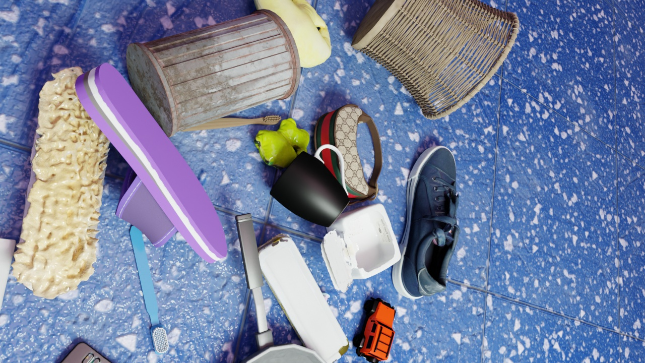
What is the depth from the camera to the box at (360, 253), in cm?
72.7
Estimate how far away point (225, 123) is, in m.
0.681
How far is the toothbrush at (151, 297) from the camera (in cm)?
58.9
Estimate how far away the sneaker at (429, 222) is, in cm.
81.3
